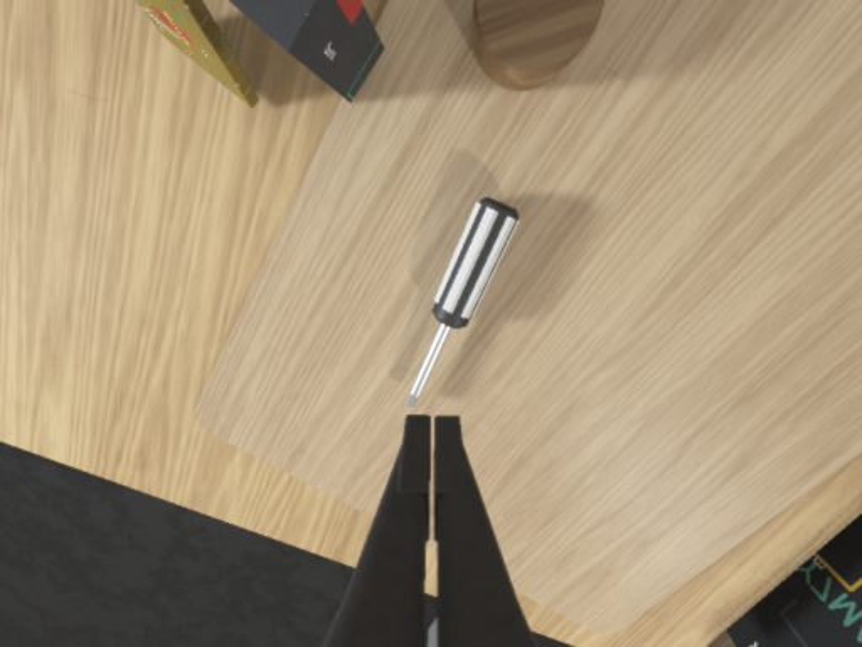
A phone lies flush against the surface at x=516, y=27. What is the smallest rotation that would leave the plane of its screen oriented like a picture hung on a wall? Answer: roughly 90 degrees
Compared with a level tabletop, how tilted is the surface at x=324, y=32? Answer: roughly 90 degrees
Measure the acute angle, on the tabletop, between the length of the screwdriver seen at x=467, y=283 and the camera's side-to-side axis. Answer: roughly 68 degrees
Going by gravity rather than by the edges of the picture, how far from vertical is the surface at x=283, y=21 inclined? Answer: roughly 90 degrees
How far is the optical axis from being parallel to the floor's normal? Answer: roughly 20 degrees
